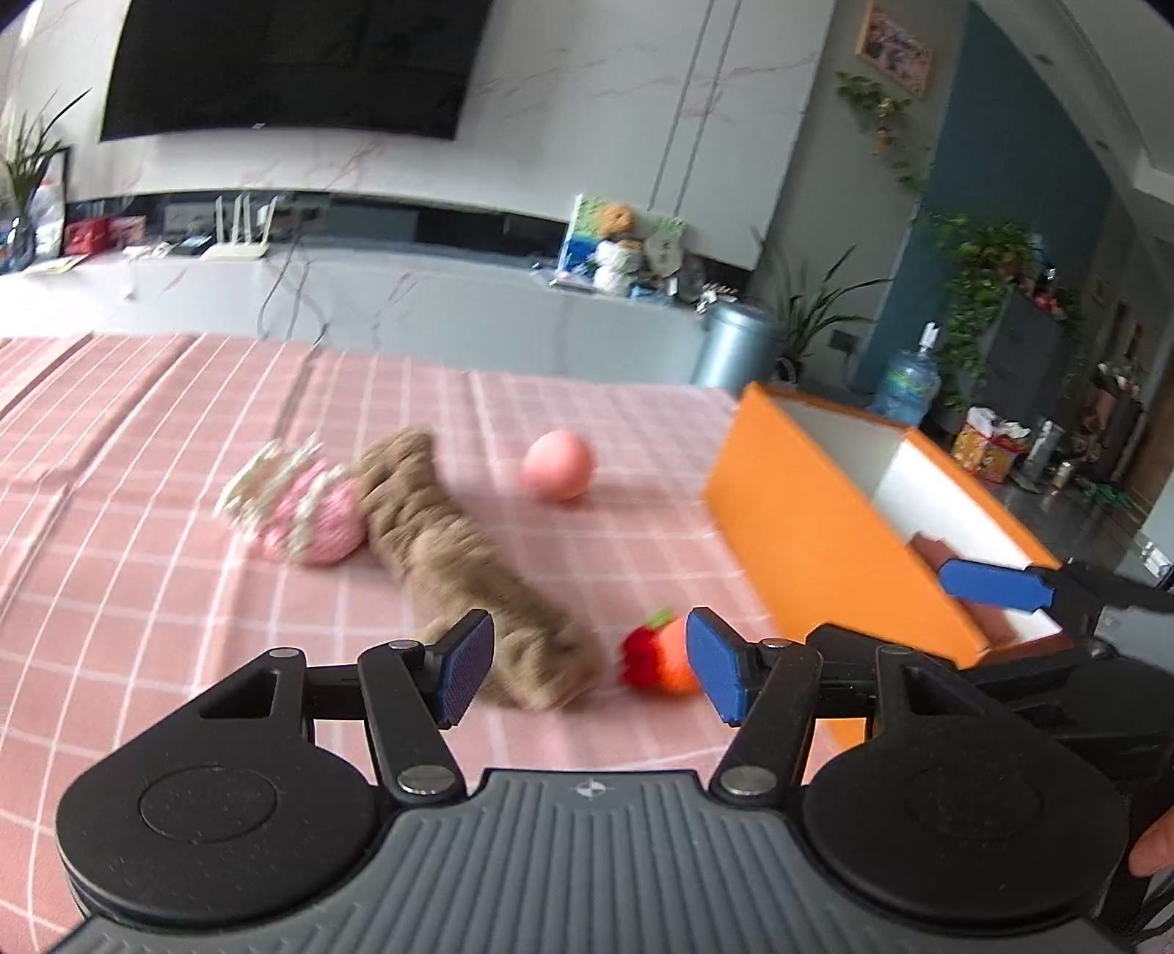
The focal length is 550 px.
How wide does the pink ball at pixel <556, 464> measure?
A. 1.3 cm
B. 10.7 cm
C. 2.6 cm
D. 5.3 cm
D
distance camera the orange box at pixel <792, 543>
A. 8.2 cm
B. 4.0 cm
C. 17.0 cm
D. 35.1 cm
D
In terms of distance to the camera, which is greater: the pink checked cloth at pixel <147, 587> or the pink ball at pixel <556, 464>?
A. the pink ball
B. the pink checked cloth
A
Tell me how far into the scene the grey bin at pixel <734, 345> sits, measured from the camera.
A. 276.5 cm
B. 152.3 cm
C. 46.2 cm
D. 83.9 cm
B
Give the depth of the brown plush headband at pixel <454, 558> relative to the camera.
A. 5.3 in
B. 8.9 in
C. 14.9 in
B
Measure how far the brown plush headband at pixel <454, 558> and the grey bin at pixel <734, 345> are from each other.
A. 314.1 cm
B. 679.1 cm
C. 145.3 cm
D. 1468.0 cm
C
